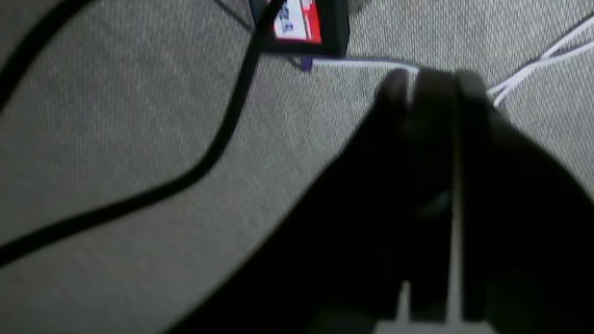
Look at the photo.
[request] Point (69,114) vs point (509,25): is the first one farther from the camera?
[reply] Yes
[request] Point (183,169) vs point (63,221): is the first one farther from the camera?
[reply] No
[request] Quick one: depth of point (144,128), in cm? No need to be exact.
[reply] 93 centimetres
